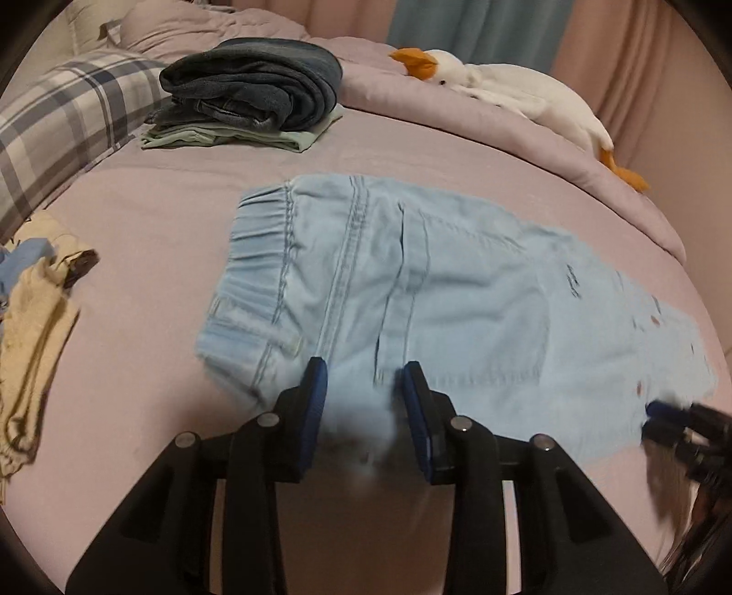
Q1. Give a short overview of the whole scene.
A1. A pair of light blue denim bottoms lies spread out on a pink bed, with black gripper fingers reaching in from the bottom edge. Folded clothes, a plaid pillow and a white plush bird with orange features are around it. Curtains hang in the background.

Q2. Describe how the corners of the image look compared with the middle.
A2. Dark, rounded corners

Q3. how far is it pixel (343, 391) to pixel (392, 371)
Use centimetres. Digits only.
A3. 2

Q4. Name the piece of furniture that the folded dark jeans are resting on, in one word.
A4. Bed

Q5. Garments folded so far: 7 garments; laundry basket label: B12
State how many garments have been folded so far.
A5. 7 garments

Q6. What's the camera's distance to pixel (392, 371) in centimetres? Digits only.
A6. 12

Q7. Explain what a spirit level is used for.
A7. A spirit level is used to check whether a surface is perfectly horizontal or vertical.

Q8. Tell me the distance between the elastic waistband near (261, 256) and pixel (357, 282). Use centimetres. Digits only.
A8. 5

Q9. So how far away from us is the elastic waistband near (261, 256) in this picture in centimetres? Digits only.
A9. 13

